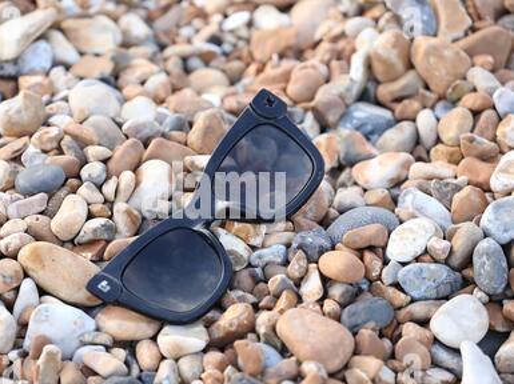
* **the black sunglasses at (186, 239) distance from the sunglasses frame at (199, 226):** 0.5 inches
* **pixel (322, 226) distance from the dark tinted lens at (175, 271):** 3.8 inches
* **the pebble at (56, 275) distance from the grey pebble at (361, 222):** 6.7 inches
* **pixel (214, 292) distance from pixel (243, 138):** 4.0 inches
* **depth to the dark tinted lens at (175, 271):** 28.3 inches
